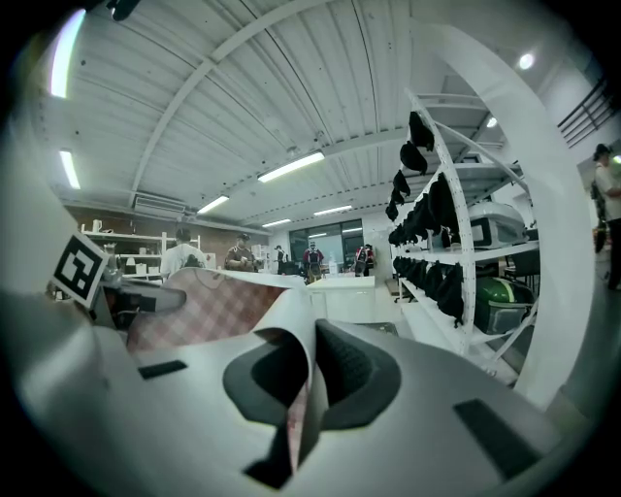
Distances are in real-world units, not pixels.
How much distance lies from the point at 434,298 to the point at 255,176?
3.22m

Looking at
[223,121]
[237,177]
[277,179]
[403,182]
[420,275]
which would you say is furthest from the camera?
[277,179]

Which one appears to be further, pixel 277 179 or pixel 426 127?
pixel 277 179

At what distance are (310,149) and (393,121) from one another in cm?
138.0

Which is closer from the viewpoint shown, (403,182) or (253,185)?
(403,182)

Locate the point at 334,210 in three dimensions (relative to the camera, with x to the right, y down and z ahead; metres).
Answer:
(0.563, -1.095, 4.465)

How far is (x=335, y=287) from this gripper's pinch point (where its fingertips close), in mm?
1498

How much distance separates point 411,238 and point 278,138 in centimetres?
219.1

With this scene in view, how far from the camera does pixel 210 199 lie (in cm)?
318.3

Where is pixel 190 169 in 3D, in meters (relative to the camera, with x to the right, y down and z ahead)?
(-2.313, -1.394, 2.002)

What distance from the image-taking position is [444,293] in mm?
482

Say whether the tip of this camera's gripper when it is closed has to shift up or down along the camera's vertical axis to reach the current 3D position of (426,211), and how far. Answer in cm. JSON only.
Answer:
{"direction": "up", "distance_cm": 24.6}

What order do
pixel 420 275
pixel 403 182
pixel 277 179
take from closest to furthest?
1. pixel 420 275
2. pixel 403 182
3. pixel 277 179

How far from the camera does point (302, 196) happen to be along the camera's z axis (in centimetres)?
401.5

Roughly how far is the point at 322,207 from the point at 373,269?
279.5 cm

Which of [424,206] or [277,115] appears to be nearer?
[424,206]

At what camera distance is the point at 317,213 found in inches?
185.54

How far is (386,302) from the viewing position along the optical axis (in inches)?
109.54

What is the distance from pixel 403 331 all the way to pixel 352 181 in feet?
10.77

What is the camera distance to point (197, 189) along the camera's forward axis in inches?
104.90

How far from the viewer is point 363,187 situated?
3.78 meters

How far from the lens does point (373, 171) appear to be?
297.0 centimetres

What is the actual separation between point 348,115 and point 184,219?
4488 mm

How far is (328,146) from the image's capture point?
2.11 meters

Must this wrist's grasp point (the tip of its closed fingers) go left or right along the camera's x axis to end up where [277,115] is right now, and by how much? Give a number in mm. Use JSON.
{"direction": "left", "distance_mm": 482}

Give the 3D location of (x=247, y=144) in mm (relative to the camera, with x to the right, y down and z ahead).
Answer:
(-1046, -1545, 1844)

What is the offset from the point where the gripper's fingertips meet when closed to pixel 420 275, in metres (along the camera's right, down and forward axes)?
(0.758, 0.165, 0.801)
